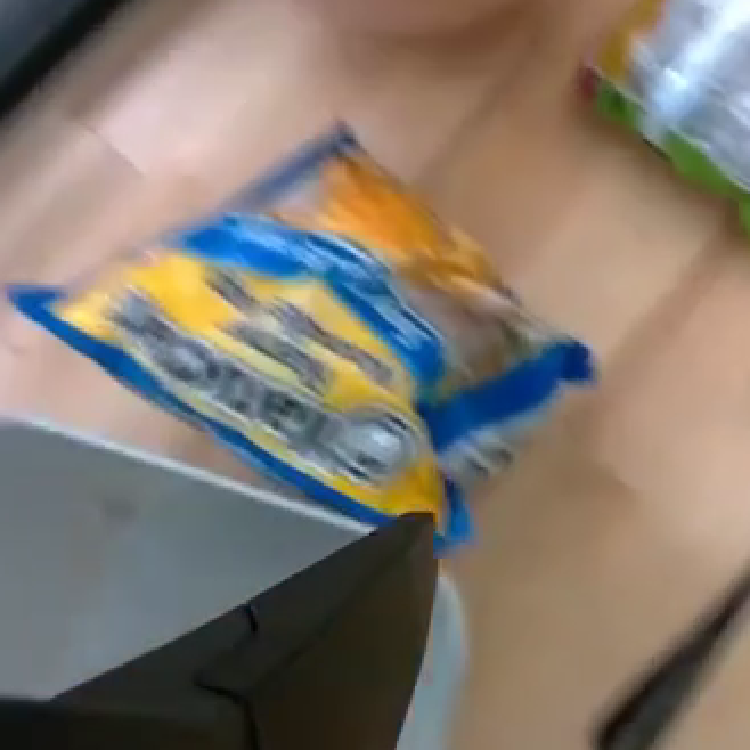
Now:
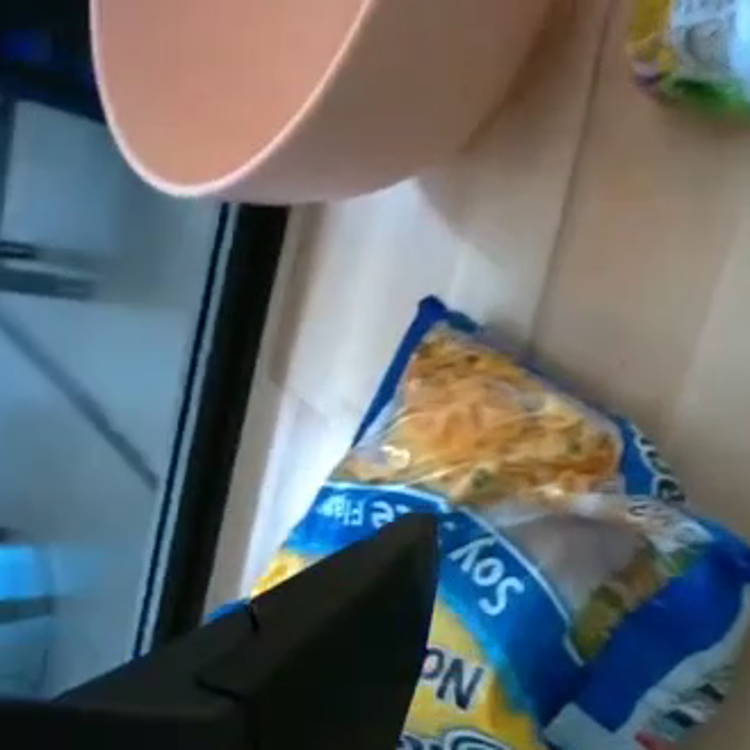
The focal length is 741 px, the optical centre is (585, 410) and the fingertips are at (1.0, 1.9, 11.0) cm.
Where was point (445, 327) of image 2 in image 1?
[361, 153]
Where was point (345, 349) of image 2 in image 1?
[199, 130]
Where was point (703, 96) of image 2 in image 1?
[614, 105]
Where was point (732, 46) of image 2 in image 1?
[659, 92]
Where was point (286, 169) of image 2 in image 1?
out of view
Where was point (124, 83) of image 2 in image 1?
out of view
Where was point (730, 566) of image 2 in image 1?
[575, 361]
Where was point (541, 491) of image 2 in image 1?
[456, 280]
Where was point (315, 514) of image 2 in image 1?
[227, 232]
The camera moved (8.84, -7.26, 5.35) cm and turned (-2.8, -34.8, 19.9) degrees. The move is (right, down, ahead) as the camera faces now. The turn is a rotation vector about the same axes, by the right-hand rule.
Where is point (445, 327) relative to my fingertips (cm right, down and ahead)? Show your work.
In image 1: (361, 153)
Lens distortion: small
With the camera's turn undone = (361, 153) rotated by (2.8, 34.8, -19.9) degrees = (734, 132)
Shift in x = 734 − 445 = 289 px
Pixels from centre = 734 − 585 = 149 px
Depth = (focal length × move right − pixels from centre × move ahead) / shift = (741 × 8.84 − 149 × 5.35) / 289 = (6550.44 − 797.15) / 289 = 5753.29 / 289 = 19.9 cm
Right of the camera = (x − centre x) × depth / focal length = (445 − 585) × 19.9 / 741 = -3.8 cm
Down from the camera = (y − centre y) × depth / focal length = (327 − 410) × 19.9 / 741 = -2.2 cm
Offset = (right, down, depth) − fingertips = (-3.8, -2.2, 19.9) − (1.0, 1.9, 11.0) = (-4.8, -4.1, 8.9) cm
Is that point where the fingertips would close? no
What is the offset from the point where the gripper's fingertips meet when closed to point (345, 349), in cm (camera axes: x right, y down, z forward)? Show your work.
In image 1: (199, 130)
Lens distortion: small
With the camera's turn undone = (199, 130) rotated by (2.8, 34.8, -19.9) degrees = (602, 187)
Shift in x = 602 − 345 = 257 px
Pixels from centre = 602 − 585 = 17 px
Depth = (focal length × move right − pixels from centre × move ahead) / shift = (741 × 8.84 − 17 × 5.35) / 257 = (6550.44 − 90.95) / 257 = 6459.49 / 257 = 25.1 cm
Right of the camera = (x − centre x) × depth / focal length = (345 − 585) × 25.1 / 741 = -8.1 cm
Down from the camera = (y − centre y) × depth / focal length = (349 − 410) × 25.1 / 741 = -2.1 cm
Offset = (right, down, depth) − fingertips = (-8.1, -2.1, 25.1) − (1.0, 1.9, 11.0) = (-9.1, -4.0, 14.1) cm
Is that point where the fingertips would close? no
